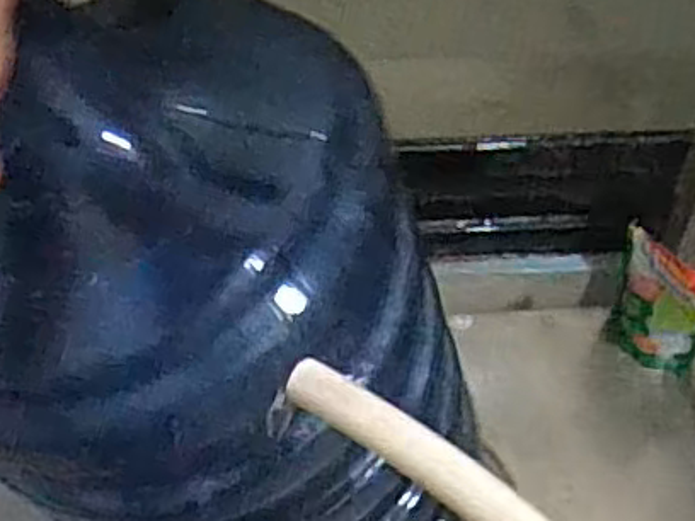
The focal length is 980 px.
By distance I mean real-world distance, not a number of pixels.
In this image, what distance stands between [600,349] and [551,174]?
173 millimetres

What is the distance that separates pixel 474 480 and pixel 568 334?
0.57 m

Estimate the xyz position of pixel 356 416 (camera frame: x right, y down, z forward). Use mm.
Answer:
(3, 57, 355)

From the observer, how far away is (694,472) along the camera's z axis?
81.6 cm

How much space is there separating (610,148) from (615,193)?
0.04 m

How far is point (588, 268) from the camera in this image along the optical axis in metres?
0.98

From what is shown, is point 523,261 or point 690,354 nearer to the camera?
point 690,354

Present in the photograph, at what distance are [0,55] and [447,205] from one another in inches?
24.68

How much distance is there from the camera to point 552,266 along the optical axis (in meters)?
0.98

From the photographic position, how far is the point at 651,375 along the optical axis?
2.778ft

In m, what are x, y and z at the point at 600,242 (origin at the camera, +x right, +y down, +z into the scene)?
(0.248, -0.018, 0.971)

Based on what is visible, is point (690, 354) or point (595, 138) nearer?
point (690, 354)

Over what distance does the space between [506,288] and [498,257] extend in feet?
0.12

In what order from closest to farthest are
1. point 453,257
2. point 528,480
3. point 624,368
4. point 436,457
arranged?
point 436,457, point 528,480, point 624,368, point 453,257

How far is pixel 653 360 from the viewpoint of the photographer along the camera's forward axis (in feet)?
2.77

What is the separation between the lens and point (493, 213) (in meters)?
0.94

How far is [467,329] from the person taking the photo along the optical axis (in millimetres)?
891

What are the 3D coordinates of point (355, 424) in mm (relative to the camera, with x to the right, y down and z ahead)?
(3, 60, 355)

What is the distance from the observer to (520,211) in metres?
0.95

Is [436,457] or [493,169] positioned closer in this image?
[436,457]

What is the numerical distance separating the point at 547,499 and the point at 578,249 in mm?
295

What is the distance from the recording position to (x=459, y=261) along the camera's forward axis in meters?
0.96

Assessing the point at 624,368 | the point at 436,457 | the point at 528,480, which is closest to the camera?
the point at 436,457
